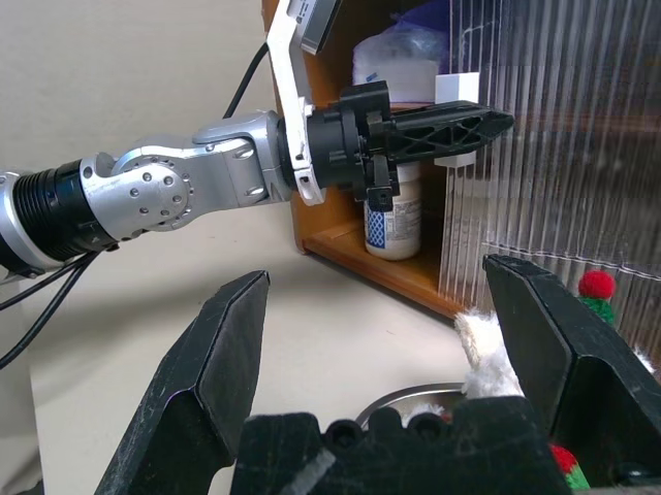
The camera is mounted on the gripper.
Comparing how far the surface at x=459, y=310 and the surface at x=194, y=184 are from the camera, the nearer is the surface at x=194, y=184.
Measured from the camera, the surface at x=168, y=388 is 67 millimeters away.
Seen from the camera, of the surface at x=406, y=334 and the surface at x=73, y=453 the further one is the surface at x=406, y=334.
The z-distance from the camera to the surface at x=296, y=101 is 218 millimeters.
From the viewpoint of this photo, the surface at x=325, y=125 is 225 millimeters away.
